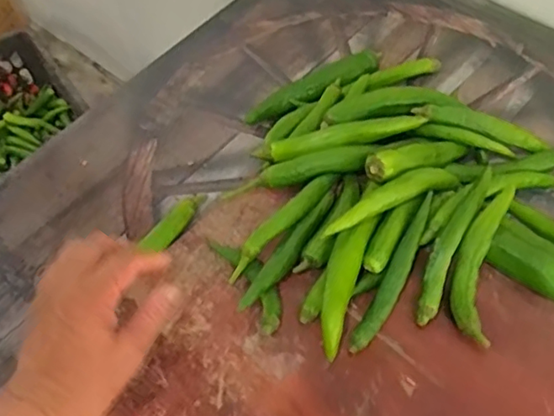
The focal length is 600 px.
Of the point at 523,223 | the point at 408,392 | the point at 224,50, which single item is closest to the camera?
the point at 408,392

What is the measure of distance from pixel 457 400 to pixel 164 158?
1.126 feet

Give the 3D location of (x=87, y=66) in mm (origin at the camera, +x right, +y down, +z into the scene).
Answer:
(-632, -473, 2014)

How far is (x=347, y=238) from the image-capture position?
0.463m

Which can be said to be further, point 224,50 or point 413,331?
point 224,50

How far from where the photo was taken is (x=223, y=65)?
0.657 metres

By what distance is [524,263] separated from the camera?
444 millimetres

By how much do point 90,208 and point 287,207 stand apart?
20.1 cm

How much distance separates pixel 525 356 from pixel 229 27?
470 millimetres

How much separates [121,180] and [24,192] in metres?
0.093

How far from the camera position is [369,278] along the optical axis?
46.5cm

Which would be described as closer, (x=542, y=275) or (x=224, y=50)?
(x=542, y=275)

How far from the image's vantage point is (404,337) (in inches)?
17.71

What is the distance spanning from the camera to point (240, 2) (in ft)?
2.349

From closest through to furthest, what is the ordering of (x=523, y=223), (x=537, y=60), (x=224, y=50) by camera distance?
(x=523, y=223) → (x=537, y=60) → (x=224, y=50)

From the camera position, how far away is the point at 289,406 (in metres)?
0.431

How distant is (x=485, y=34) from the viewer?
0.638 metres

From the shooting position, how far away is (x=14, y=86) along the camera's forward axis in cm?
174.6

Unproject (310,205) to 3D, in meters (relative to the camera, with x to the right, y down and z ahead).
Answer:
(0.028, -0.002, 0.490)

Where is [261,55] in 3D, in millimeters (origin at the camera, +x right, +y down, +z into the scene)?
(-17, -169, 658)

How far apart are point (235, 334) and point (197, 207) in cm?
13.1

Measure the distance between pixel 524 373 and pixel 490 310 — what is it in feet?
0.169

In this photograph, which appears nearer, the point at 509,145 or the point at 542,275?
the point at 542,275
